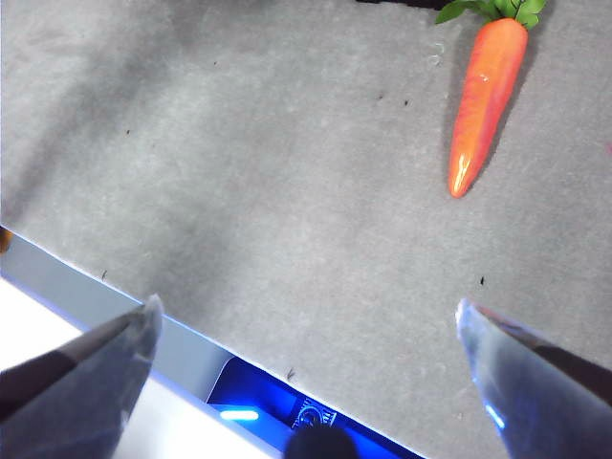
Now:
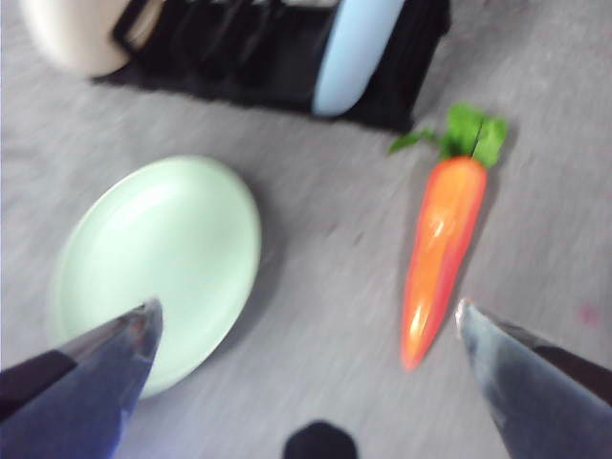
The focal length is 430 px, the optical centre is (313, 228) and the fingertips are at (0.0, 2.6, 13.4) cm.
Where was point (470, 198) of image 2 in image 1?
[513, 53]
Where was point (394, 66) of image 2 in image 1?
out of view
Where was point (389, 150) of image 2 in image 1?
[435, 22]
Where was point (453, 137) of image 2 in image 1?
[497, 3]
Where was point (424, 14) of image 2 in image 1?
out of view
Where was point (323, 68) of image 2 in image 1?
out of view
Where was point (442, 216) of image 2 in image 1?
[487, 71]
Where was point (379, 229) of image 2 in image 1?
[425, 94]
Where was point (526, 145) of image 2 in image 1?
[563, 13]
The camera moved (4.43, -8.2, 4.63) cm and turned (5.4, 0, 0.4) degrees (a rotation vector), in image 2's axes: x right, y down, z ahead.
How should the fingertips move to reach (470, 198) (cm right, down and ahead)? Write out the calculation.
In image 1: (513, 53)
Lens distortion: small
Without the rotation = (513, 53) rotated by (-5.4, 0, -0.4) degrees = (505, 97)
Disparity in y = 97 - 198 = -101 px
Pixels from centre = 97 - 228 = -131 px
Depth = (focal length * move down - pixels from centre * move ahead) / disparity = (430 * (-8.2) - (-131) * 4.63) / (-101) = (-3526 - (-606.53)) / (-101) = -2919.47 / (-101) = 28.9 cm
Right of the camera = (x - centre x) * depth / focal length = (470 - 313) * 28.9 / 430 = 10.6 cm
Down from the camera = (y - centre y) * depth / focal length = (198 - 228) * 28.9 / 430 = -2.0 cm
Offset = (right, down, depth) - fingertips = (10.6, -2.0, 28.9) - (0.0, 2.6, 13.4) = (10.6, -4.6, 15.5) cm
Would closing now pinch that exact spot? no
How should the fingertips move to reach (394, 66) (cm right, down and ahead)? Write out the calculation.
In image 1: out of view, so can't triangulate
Depth by eye ~ 29.3 cm
Right of the camera = (x - centre x) * depth / focal length = (394 - 313) * 29.3 / 430 = 5.5 cm
Down from the camera = (y - centre y) * depth / focal length = (66 - 228) * 29.3 / 430 = -11.0 cm
Offset = (right, down, depth) - fingertips = (5.5, -11.0, 29.3) - (0.0, 2.6, 13.4) = (5.5, -13.6, 15.9) cm
Would closing now pinch that exact spot? no
